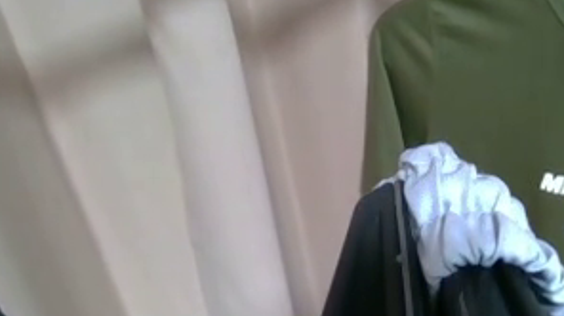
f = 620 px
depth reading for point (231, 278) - 64.6 cm
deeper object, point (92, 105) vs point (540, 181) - point (92, 105)
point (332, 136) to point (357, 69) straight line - 8.8 cm
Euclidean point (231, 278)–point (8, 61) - 28.4 cm
